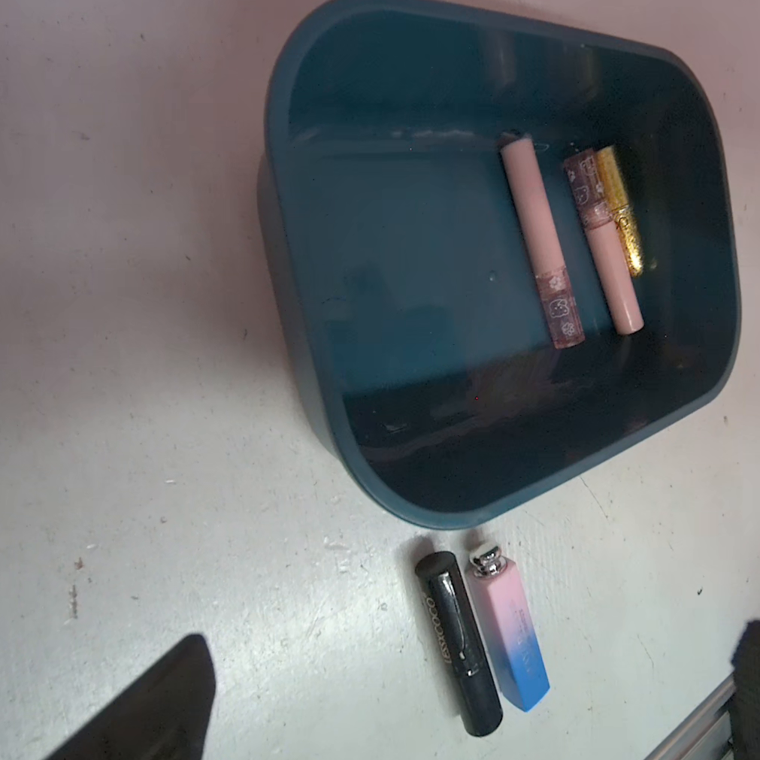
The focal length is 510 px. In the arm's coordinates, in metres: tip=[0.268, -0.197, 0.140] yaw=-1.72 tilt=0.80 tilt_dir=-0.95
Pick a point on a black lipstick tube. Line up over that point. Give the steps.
Black lipstick tube: pixel (446, 600)
Spot straight below the gripper: (264, 531)
Gap right in the picture: about 0.074 m
Gap up in the picture: about -0.035 m
Picture right, in the arm's axes = (cos(yaw), sin(yaw)) = (cos(-1.72), sin(-1.72)) = (-0.149, -0.989)
Picture up, in the arm's axes = (-sin(yaw), cos(yaw)) = (0.989, -0.149)
Move = gap right * picture right + gap up * picture up = 0.074 * (-0.149, -0.989) + (-0.035) * (0.989, -0.149) = (-0.046, -0.068) m
Target = tip + move = (0.268, -0.197) + (-0.046, -0.068) = (0.222, -0.265) m
Distance to move = sqrt((-0.046)^2 + (-0.068)^2) = 0.082 m
Already lined up (within 0.02 m)? 0.082 >= 0.02, so no
